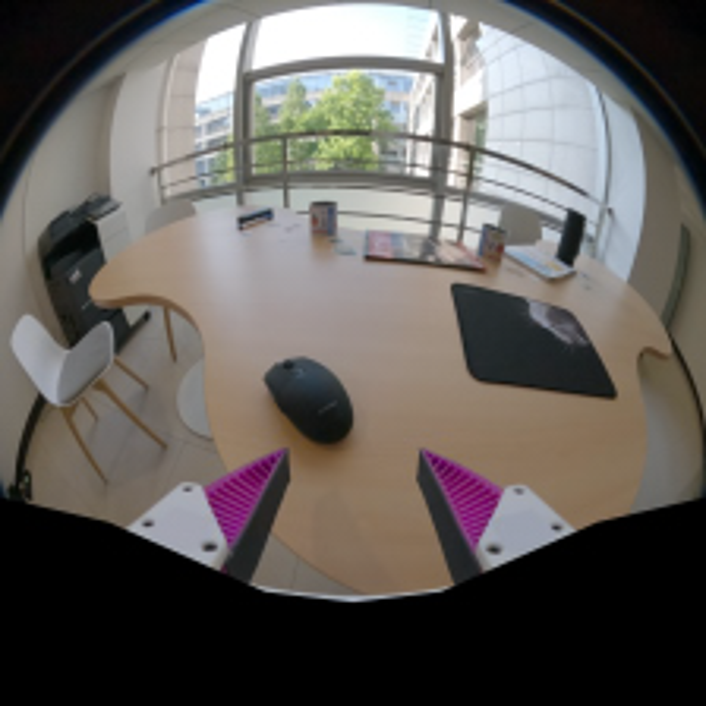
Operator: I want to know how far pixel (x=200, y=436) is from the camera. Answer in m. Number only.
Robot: 1.036
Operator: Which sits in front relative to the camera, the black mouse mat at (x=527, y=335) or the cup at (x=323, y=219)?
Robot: black mouse mat
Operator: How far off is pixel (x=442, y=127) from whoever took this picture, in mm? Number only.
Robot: 1338
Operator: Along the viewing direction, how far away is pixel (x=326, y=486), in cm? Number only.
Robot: 21.0
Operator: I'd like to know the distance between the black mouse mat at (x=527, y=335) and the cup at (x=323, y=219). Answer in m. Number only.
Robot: 0.537
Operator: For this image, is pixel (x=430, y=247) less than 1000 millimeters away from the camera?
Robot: Yes.
